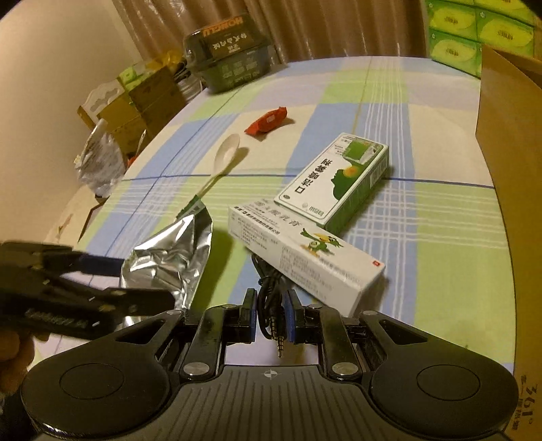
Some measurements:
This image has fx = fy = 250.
Measured in 3D, the distance from the point at (186, 291) to the point at (483, 241) is twenty-six centimetres.
From the viewpoint of this photo, the point at (285, 359) is sixteen centimetres away.
The estimated distance from the point at (411, 227) to the point at (133, 272) is twenty-four centimetres.
The estimated depth of the point at (411, 227) from the camera is nineteen centimetres.
As the crow flies, the point at (385, 338) to the point at (471, 188) is twenty-two centimetres.
Ranking the point at (483, 241) and the point at (471, 188) by depth, the farther comes out as the point at (471, 188).
Weighing the point at (186, 291) against the point at (385, 338) for camera distance, the nearer is the point at (385, 338).
The point at (133, 272) appears at a camera distance of nineteen centimetres.
